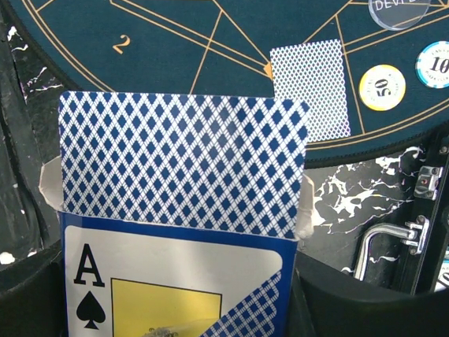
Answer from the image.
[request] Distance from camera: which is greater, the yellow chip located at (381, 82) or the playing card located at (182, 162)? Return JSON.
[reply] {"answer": "yellow chip"}
